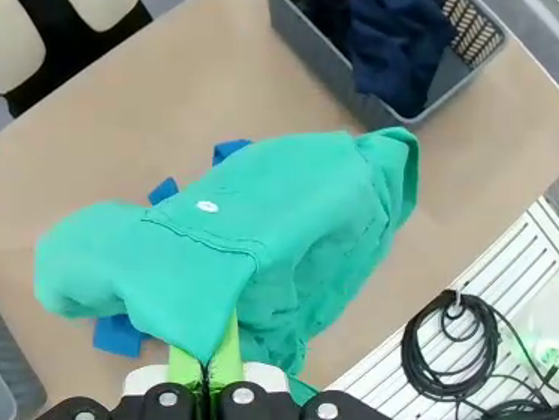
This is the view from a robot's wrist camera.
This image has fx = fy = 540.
<question>Find the distance between point [522, 66] and the camera.</question>
<answer>~0.814 m</answer>
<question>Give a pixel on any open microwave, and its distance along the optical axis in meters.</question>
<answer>not visible</answer>
<question>Can you tell if point [112, 129] is closer to the camera than the royal-blue garment at [117, 334]? (yes/no)</question>
<answer>no</answer>
<question>I want to know how far point [320, 17] is from the camera.</question>
<answer>~0.745 m</answer>
